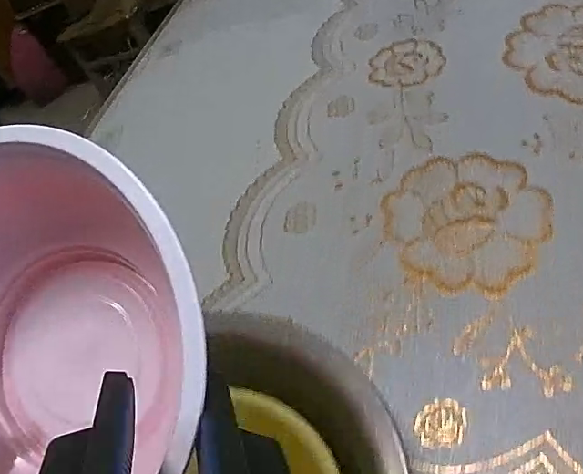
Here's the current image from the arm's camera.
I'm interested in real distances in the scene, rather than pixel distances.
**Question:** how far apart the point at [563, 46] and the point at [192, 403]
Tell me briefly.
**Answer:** Best guess: 32.9 cm.

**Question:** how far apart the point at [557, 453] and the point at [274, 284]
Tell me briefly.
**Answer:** Best guess: 16.5 cm.

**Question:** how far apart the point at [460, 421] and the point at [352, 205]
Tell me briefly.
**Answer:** Best guess: 13.6 cm.

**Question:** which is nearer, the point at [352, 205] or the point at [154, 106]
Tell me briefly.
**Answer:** The closer one is the point at [352, 205].

